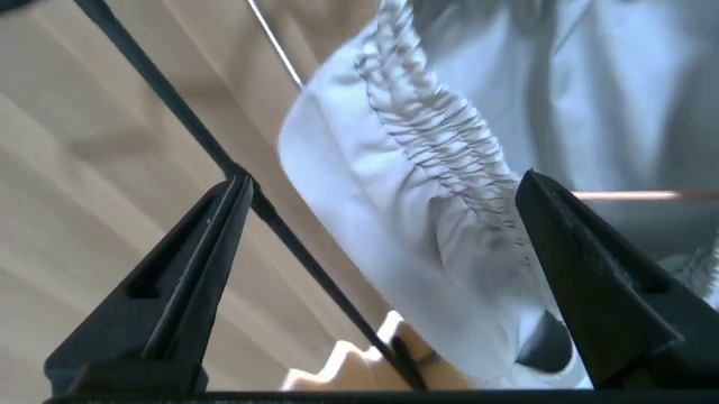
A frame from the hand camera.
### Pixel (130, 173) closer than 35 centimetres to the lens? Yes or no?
no

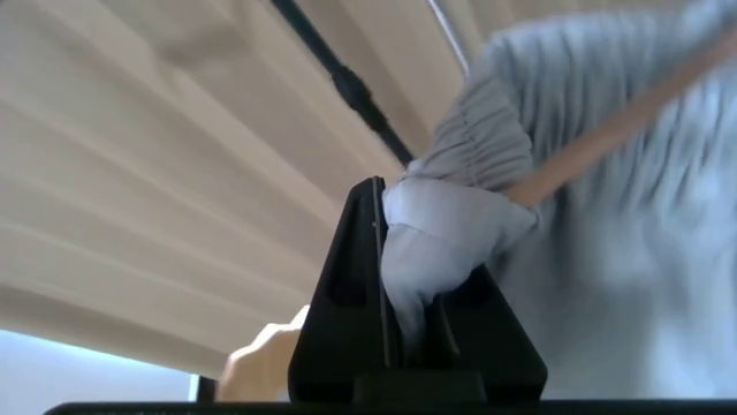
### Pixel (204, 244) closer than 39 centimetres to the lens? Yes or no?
no

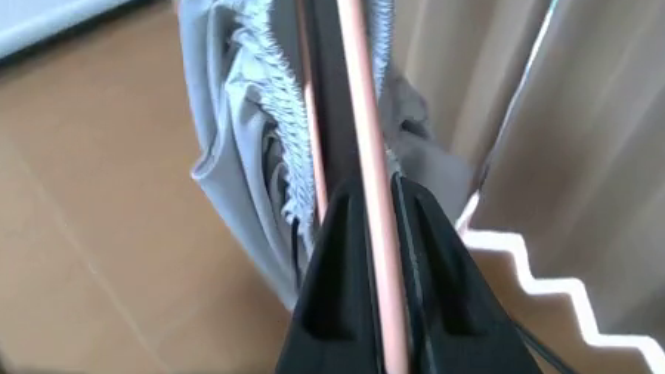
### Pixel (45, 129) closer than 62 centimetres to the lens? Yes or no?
no

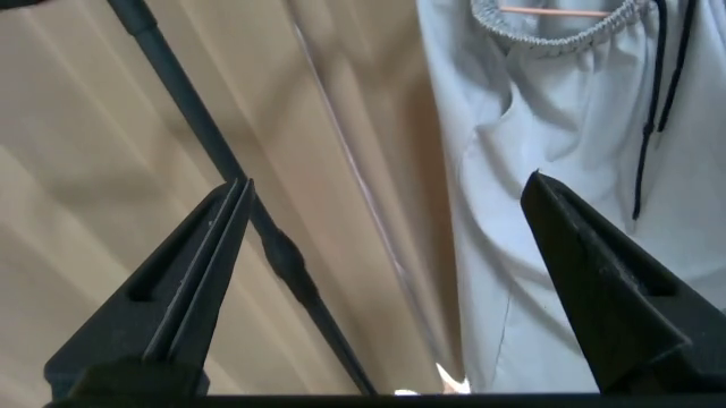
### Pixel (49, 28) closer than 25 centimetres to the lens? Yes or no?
no

